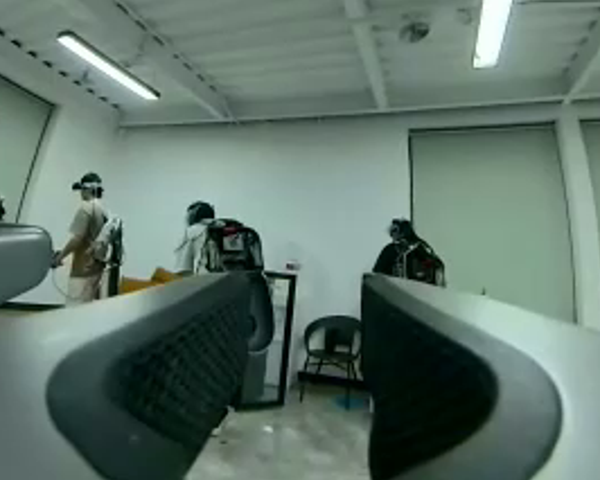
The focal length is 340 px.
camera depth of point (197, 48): 112.3in
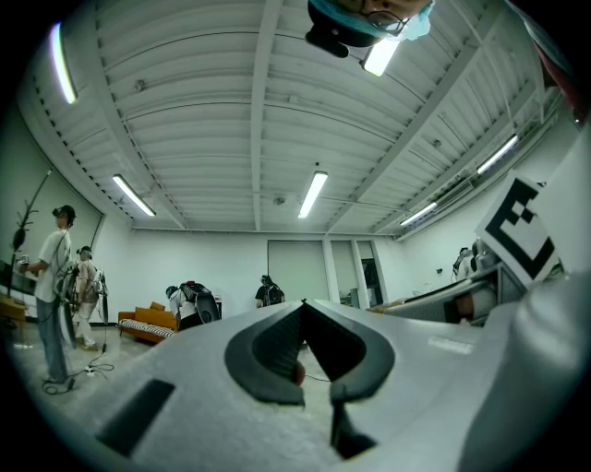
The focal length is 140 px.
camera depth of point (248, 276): 131.3in
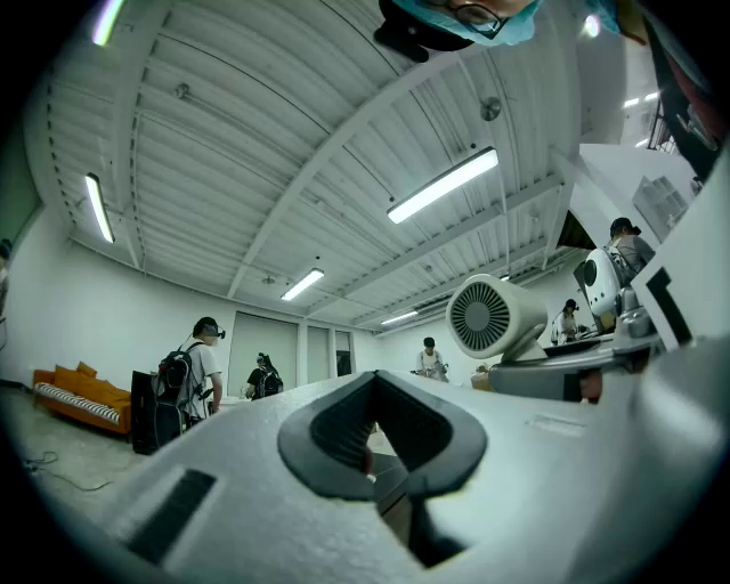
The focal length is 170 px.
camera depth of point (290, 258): 103.8in
